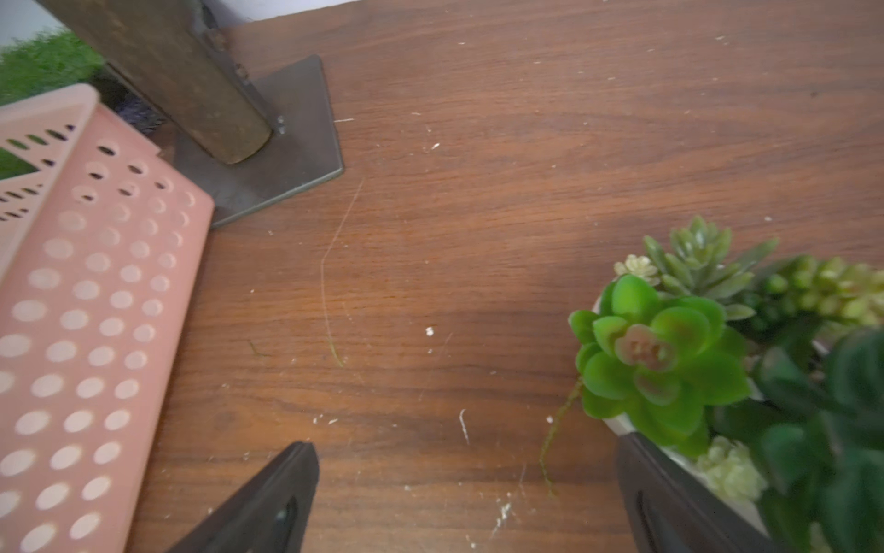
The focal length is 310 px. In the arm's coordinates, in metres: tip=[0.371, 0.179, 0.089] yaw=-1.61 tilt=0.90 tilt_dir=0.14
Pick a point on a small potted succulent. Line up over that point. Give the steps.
Small potted succulent: pixel (732, 358)
Spot straight below the gripper: (483, 443)
Error right in the picture ≈ 0.086 m
Error up in the picture ≈ 0.026 m
Picture right, in the arm's axes = (cos(yaw), sin(yaw)) = (cos(-1.61), sin(-1.61)) = (-0.039, -0.999)
Picture up, in the arm's axes = (-sin(yaw), cos(yaw)) = (0.999, -0.039)
Move = error right * picture right + error up * picture up = 0.086 * (-0.039, -0.999) + 0.026 * (0.999, -0.039) = (0.023, -0.087) m
New position = tip + move = (0.371, 0.179) + (0.023, -0.087) = (0.394, 0.092) m
Length of the move = sqrt(0.023^2 + (-0.087)^2) = 0.090 m
Lined up before moving (within 0.02 m)? 0.090 >= 0.02, so no
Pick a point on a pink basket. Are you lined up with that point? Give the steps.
Pink basket: pixel (106, 220)
Spot straight below the gripper: (483, 443)
Error right in the picture ≈ -0.205 m
Error up in the picture ≈ 0.105 m
Picture right, in the arm's axes = (cos(yaw), sin(yaw)) = (cos(-1.61), sin(-1.61)) = (-0.039, -0.999)
Picture up, in the arm's axes = (-sin(yaw), cos(yaw)) = (0.999, -0.039)
Move = error right * picture right + error up * picture up = -0.205 * (-0.039, -0.999) + 0.105 * (0.999, -0.039) = (0.113, 0.201) m
New position = tip + move = (0.371, 0.179) + (0.113, 0.201) = (0.484, 0.380) m
Length of the move = sqrt(0.113^2 + 0.201^2) = 0.231 m
Lined up (within 0.02 m)? 0.231 >= 0.02, so no
